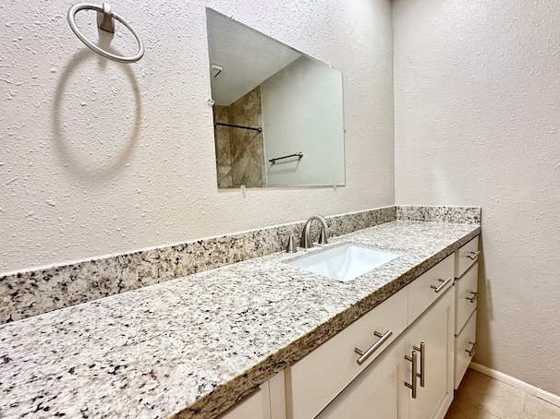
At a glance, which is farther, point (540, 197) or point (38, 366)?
point (540, 197)

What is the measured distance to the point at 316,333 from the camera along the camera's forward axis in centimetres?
42

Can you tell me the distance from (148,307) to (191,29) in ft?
2.46

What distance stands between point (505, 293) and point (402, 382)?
96 centimetres

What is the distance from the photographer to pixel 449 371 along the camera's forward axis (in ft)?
3.34

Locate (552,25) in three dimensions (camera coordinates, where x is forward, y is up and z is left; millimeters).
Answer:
(1053, 763, -1127)

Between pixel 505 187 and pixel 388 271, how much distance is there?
38.9 inches

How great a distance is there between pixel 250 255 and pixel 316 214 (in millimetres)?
386

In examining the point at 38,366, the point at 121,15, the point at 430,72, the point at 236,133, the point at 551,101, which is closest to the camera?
the point at 38,366

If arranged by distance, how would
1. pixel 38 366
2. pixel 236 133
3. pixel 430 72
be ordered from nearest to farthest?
pixel 38 366, pixel 236 133, pixel 430 72

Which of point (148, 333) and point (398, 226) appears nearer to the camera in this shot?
point (148, 333)

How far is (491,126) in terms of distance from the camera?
1.22 metres

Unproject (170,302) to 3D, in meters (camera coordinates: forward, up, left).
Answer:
(0.54, -0.20, 0.24)

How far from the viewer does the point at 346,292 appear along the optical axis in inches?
21.6

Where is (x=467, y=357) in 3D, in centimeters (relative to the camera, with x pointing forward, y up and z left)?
(121, -71, -90)

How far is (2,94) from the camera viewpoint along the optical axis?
0.48 meters

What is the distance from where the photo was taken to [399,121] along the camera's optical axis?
155cm

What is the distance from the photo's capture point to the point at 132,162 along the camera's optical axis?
0.63 metres

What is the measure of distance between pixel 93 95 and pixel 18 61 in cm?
12

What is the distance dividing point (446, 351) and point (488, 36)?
143 centimetres

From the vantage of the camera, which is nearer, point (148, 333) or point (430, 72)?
point (148, 333)

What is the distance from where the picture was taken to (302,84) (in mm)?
1098

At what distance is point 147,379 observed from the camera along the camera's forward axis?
316 mm
